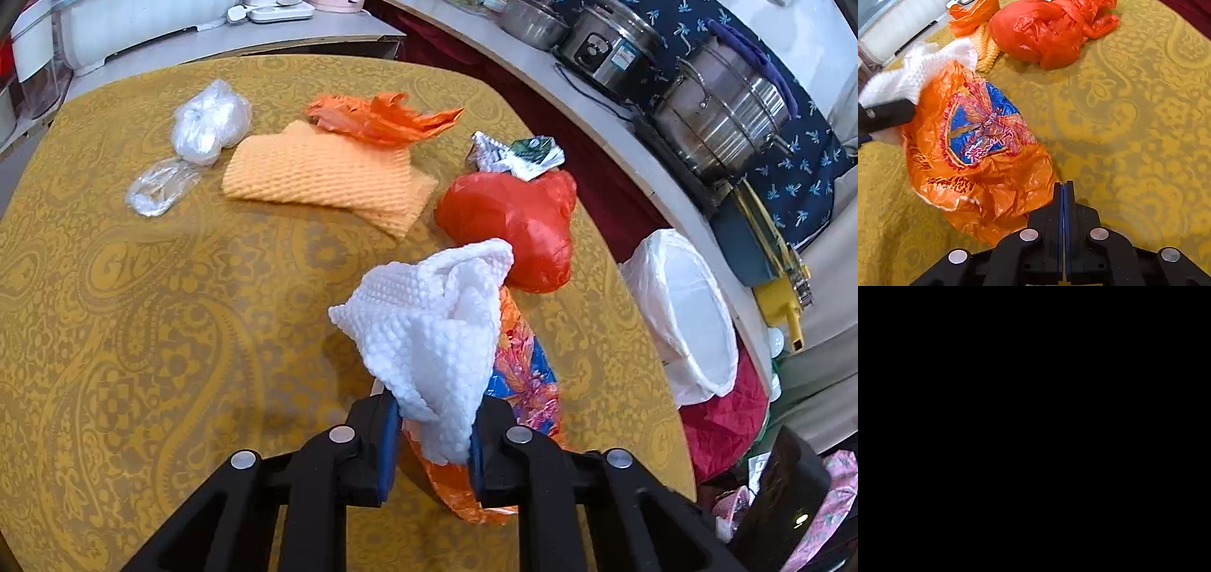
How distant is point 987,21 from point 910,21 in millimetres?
566

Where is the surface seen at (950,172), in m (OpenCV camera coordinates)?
(-0.051, 0.018, 0.130)

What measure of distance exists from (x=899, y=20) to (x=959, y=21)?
56.2 centimetres

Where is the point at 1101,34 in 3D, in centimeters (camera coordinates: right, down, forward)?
(6.9, -11.7, 21.7)

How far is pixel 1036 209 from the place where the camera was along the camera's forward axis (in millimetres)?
97

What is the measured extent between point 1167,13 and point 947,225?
33.2 cm

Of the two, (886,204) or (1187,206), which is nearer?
(1187,206)

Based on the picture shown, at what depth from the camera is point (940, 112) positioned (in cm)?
14.5

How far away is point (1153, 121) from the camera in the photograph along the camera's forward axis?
0.149 m

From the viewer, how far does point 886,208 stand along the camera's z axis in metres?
0.222

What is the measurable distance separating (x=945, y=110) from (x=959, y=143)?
0.027 metres

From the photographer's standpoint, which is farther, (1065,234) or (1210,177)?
(1210,177)

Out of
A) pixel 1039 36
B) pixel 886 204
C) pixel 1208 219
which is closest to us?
pixel 1208 219

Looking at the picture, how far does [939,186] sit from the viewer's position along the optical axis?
12.9 cm

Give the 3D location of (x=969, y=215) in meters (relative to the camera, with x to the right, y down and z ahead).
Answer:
(-0.039, 0.043, 0.127)

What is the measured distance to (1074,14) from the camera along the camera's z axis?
196 mm

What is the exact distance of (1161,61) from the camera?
0.173 metres

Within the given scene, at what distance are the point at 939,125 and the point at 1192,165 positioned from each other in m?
0.169

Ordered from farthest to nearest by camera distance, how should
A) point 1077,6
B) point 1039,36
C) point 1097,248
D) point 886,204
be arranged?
point 886,204 > point 1077,6 > point 1039,36 > point 1097,248

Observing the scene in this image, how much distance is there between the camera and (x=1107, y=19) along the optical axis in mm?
217

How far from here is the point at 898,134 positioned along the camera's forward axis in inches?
5.80

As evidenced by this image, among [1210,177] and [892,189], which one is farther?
[892,189]

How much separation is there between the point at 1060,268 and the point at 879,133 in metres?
0.149
